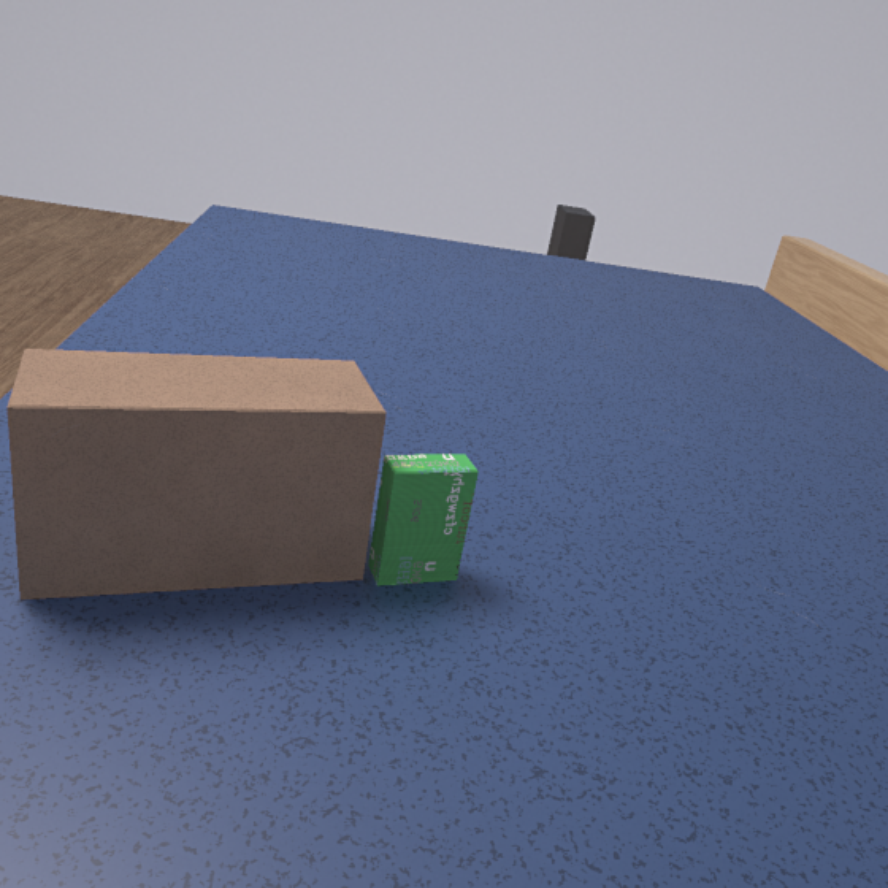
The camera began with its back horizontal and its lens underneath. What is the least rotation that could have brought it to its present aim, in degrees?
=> 65°.
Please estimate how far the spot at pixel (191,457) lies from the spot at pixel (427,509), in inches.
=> 4 in.
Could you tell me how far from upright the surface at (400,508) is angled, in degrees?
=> 0°.
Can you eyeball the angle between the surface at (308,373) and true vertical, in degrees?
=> 90°.
